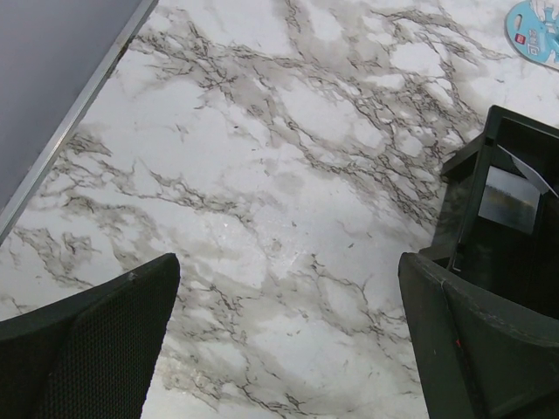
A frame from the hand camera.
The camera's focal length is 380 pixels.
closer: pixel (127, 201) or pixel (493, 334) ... Pixel (493, 334)
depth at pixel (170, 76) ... 0.375 m
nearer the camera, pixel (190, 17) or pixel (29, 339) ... Pixel (29, 339)
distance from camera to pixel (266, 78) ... 0.377 m
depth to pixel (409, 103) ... 0.376 m
